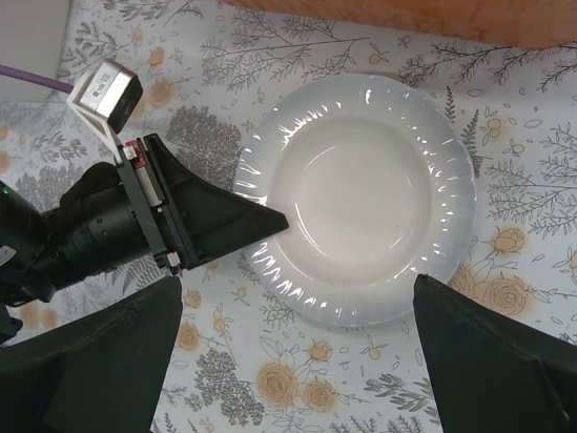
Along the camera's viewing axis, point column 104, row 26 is 47.2 cm out.
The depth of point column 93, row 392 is 8.6 cm.
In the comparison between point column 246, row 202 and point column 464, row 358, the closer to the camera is point column 464, row 358.
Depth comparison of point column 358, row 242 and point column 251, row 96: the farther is point column 251, row 96.
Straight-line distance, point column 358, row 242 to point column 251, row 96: 16.8 cm.
